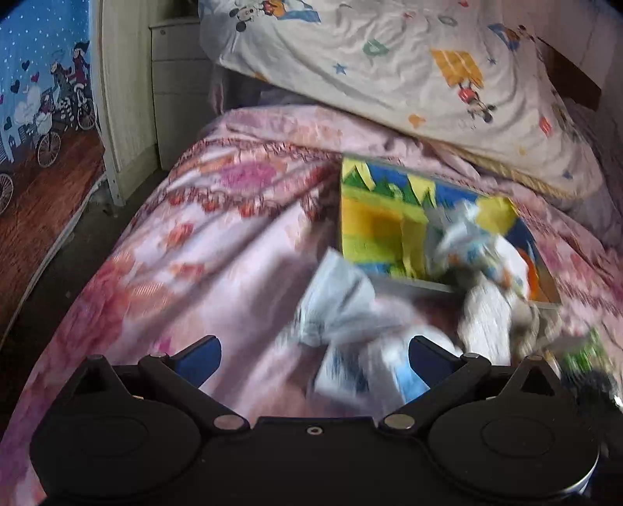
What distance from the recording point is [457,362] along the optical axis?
0.304ft

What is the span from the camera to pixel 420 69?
1.478 ft

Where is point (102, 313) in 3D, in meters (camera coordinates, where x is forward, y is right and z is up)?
(0.225, -0.208, -0.045)

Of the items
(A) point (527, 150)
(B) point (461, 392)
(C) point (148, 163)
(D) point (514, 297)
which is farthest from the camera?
(C) point (148, 163)

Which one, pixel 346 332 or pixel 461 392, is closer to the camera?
pixel 461 392

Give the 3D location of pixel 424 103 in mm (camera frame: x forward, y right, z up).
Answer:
(474, 211, 321)

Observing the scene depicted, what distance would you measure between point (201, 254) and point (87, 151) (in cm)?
69.1

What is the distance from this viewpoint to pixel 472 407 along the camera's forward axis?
0.061 m

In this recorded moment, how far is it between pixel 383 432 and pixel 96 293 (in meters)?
0.303

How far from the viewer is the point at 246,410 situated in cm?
20.2

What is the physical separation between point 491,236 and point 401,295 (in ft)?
0.415

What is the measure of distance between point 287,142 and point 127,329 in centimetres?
41.1

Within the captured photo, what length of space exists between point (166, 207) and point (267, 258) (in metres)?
0.163

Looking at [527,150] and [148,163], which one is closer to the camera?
[527,150]

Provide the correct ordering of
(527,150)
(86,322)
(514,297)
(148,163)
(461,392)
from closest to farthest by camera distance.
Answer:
1. (461,392)
2. (86,322)
3. (514,297)
4. (527,150)
5. (148,163)

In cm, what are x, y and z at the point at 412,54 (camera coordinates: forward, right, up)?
(44.5, 19.3, 42.9)

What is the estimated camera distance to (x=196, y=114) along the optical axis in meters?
0.852

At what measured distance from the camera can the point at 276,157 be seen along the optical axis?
46.4 centimetres

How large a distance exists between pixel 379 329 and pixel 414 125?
1.442 ft

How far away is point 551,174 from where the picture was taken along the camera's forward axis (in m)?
0.484

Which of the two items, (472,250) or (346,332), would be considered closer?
(346,332)

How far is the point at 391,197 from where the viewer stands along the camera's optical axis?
454mm

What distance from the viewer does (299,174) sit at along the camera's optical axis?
0.436 m
